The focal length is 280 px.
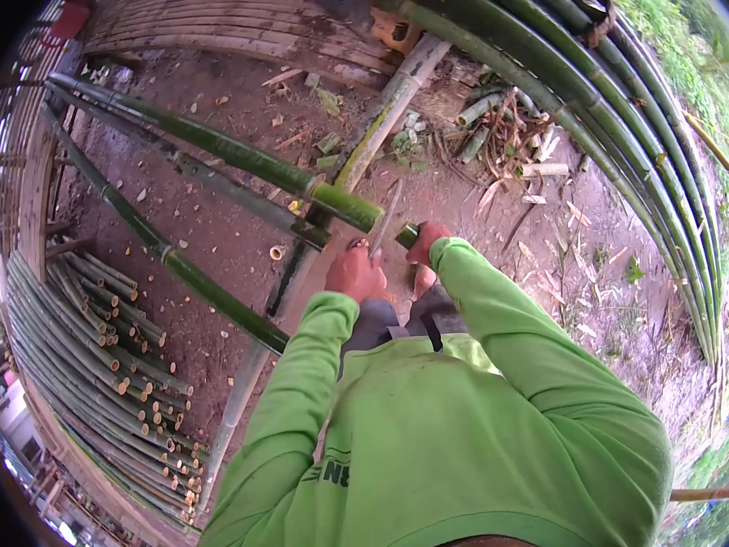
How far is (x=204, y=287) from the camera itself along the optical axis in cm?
57.8

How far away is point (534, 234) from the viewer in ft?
3.85

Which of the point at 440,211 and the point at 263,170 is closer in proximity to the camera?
the point at 263,170

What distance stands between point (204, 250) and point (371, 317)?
3.164ft

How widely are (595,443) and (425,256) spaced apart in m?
0.44

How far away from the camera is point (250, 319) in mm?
603

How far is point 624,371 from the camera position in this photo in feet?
4.39

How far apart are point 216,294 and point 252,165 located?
11.80 inches

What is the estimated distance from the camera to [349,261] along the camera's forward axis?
43.4 cm

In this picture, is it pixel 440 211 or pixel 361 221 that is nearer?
pixel 361 221

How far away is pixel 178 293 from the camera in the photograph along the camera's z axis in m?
1.23

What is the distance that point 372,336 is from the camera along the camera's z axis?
0.62 meters

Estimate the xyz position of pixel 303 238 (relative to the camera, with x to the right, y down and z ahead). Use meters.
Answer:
(-0.119, -0.068, 0.536)

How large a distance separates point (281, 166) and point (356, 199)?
0.16m

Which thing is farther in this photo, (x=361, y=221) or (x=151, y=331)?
(x=151, y=331)

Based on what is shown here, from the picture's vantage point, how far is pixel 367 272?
44.2 cm

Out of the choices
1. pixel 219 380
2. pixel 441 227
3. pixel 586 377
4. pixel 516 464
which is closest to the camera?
pixel 516 464

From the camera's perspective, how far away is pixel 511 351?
279mm

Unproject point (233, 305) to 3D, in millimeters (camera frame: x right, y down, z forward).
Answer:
(-302, 73, 597)

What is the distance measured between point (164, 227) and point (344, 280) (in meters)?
1.27

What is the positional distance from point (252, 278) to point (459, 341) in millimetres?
998

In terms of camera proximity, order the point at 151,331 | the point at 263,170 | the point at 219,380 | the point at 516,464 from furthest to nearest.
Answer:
the point at 219,380
the point at 151,331
the point at 263,170
the point at 516,464

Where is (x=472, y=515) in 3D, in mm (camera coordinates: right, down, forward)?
(67, 158, 121)
